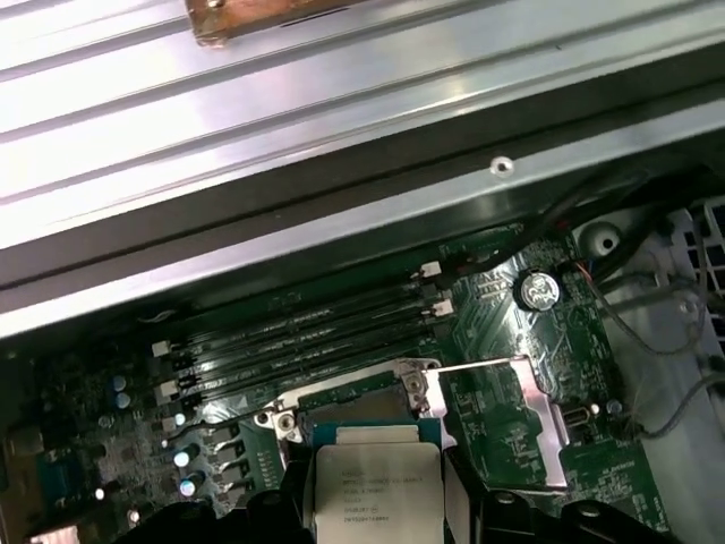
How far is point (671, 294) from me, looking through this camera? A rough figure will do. about 258 mm
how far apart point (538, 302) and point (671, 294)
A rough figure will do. about 88 mm
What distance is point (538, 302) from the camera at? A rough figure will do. about 238 mm
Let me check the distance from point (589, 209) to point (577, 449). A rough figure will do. about 136 mm
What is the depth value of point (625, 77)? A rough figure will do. about 98 mm
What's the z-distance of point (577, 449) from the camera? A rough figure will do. about 237 mm
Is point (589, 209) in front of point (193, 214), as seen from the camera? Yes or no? no
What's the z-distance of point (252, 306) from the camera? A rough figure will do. about 242 mm
